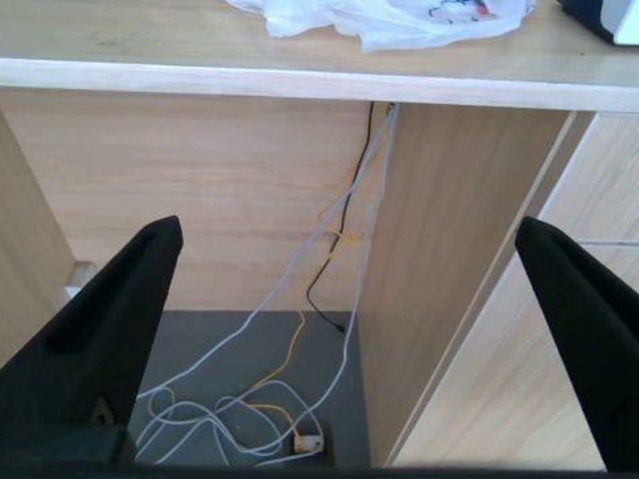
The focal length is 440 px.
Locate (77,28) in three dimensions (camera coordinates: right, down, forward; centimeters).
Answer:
(-17.9, -15.7, 32.9)

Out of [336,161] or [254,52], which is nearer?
[254,52]

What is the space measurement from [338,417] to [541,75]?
1.016 meters

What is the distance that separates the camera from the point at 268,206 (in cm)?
105.2

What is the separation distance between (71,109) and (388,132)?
627mm

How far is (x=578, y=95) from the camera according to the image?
12.19 inches

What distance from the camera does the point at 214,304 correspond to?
131.3cm

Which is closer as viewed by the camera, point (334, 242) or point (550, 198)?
point (550, 198)

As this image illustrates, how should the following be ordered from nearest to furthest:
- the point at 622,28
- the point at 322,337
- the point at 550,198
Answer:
the point at 622,28 < the point at 550,198 < the point at 322,337

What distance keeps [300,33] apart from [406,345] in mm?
604

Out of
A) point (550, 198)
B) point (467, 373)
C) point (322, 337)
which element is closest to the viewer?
point (550, 198)

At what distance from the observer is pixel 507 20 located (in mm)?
344

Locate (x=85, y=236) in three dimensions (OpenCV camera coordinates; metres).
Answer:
(-0.589, -0.007, 1.109)

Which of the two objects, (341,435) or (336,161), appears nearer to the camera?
(336,161)

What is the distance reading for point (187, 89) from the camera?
31.2cm

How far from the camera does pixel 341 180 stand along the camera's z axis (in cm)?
99.7

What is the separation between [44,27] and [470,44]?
32.0 cm

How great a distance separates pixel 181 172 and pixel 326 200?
333 millimetres

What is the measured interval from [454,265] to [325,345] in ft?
2.428

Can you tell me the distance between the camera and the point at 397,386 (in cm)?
85.3

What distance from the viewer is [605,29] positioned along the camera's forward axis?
1.127 feet

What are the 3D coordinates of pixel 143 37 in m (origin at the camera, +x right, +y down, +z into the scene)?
(-0.131, -0.149, 0.329)

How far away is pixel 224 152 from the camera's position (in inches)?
37.19
